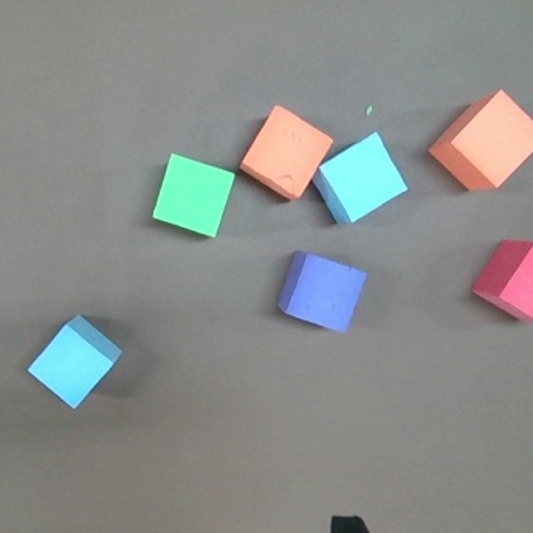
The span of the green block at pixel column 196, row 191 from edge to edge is 60 millimetres.
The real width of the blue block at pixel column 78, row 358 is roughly 70 millimetres.
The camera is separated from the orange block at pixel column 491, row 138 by 529 millimetres.
